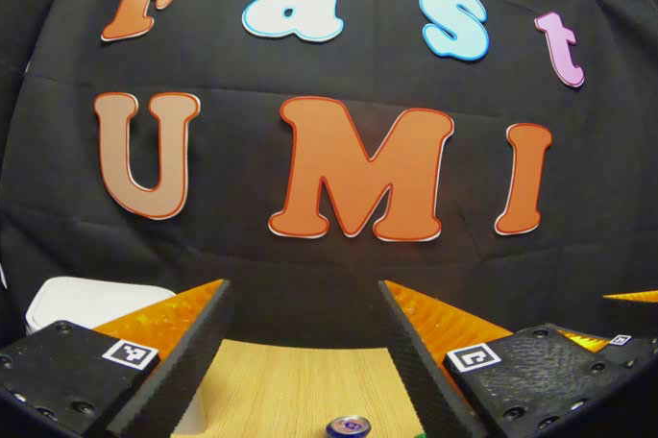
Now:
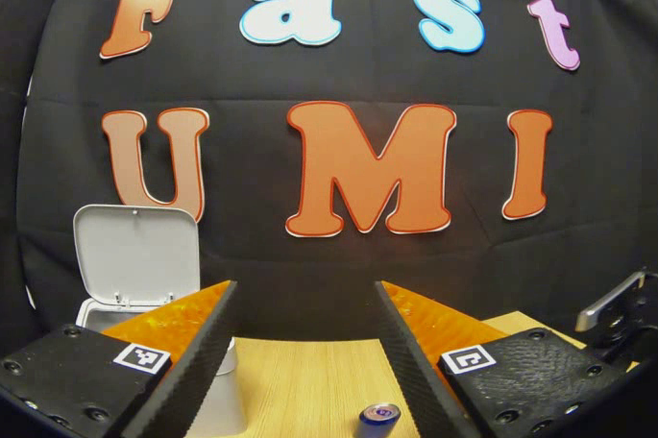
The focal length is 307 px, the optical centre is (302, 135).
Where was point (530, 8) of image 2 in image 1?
[537, 22]
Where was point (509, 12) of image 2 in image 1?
[515, 23]
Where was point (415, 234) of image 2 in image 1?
[403, 243]
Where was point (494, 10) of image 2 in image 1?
[500, 20]
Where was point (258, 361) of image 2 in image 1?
[228, 362]
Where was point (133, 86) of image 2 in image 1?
[129, 70]
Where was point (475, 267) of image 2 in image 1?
[462, 281]
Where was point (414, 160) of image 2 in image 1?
[407, 165]
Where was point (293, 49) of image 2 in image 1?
[293, 44]
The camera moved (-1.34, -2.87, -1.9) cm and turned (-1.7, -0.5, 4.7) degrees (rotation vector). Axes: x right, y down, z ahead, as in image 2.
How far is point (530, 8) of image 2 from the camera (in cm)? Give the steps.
Same point in image 1: (537, 22)
Lens distortion: too large to triangulate
Depth by eye ≈ 67.3 cm
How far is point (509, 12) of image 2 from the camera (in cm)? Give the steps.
Same point in image 1: (515, 23)
Lens distortion: too large to triangulate
Depth by eye ≈ 67.7 cm
